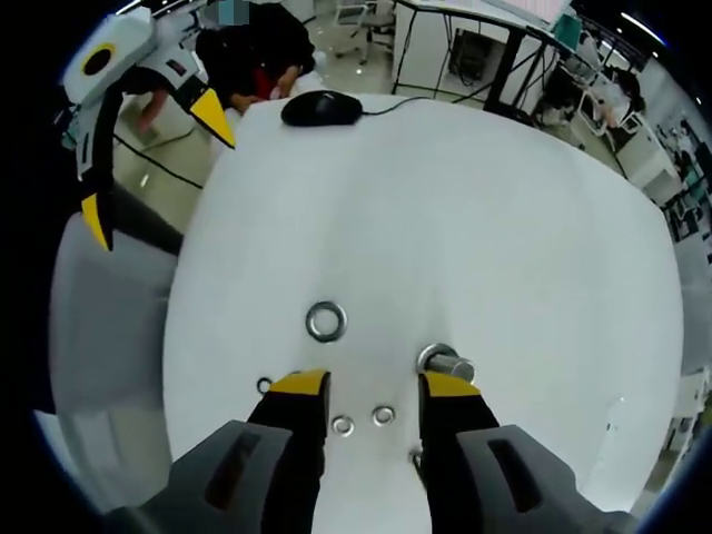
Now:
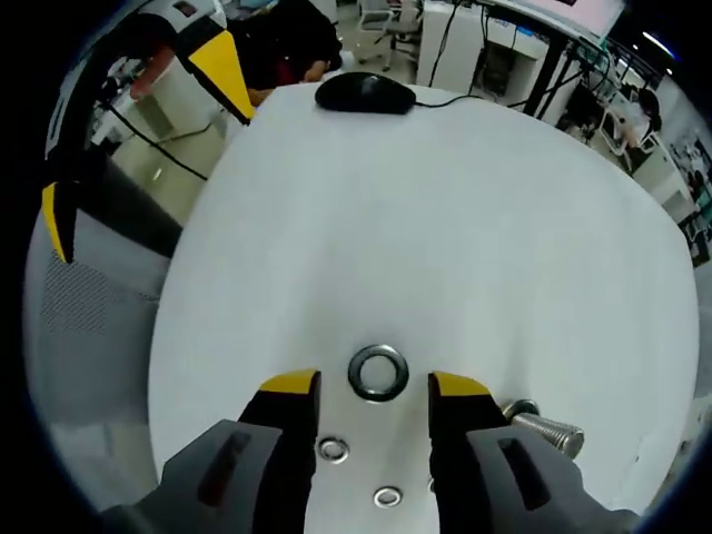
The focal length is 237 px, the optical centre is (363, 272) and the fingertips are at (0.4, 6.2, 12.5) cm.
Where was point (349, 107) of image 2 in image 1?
[310, 122]
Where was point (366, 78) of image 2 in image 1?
[320, 98]
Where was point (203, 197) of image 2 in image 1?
[200, 208]
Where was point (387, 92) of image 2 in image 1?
[340, 106]
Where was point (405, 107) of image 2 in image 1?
[354, 117]
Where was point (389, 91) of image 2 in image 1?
[342, 105]
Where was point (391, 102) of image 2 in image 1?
[343, 115]
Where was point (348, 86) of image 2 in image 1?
[307, 105]
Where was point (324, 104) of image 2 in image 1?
[289, 121]
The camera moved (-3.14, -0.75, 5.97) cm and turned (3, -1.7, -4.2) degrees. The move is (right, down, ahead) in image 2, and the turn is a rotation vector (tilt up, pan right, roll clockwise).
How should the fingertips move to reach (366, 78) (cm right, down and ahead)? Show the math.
Match in image 1: (320, 98)
Lens distortion: too large to triangulate
Depth by eye ~ 18.2 cm
Right of the camera ~ 0.3 cm
Down from the camera ~ -19.9 cm
From the fingertips = (right, down, depth) - fingertips = (0.3, -19.9, 18.2) - (0.4, 6.2, 12.5) = (-0.1, -26.1, 5.7) cm
Would the fingertips close on that exact spot? no
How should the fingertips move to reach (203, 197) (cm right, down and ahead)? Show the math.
Match in image 1: (200, 208)
Lens distortion: too large to triangulate
Depth by eye ~ 17.9 cm
Right of the camera ~ -15.3 cm
Down from the camera ~ -7.1 cm
From the fingertips = (right, down, depth) - fingertips = (-15.3, -7.1, 17.9) - (0.4, 6.2, 12.5) = (-15.7, -13.3, 5.4) cm
Would the fingertips close on that exact spot? no
